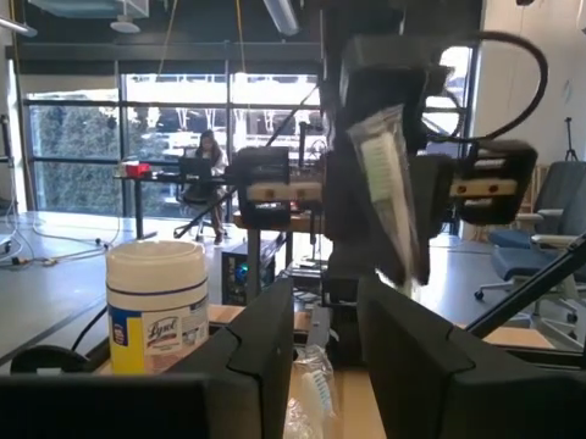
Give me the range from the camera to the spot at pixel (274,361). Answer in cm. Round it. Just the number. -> 7
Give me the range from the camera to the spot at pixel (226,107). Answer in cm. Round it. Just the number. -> 450
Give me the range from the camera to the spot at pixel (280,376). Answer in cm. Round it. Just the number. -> 7
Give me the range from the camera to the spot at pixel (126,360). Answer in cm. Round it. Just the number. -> 40
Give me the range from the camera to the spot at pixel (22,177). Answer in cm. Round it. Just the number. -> 474
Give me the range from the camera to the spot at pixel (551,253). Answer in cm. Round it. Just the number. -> 233
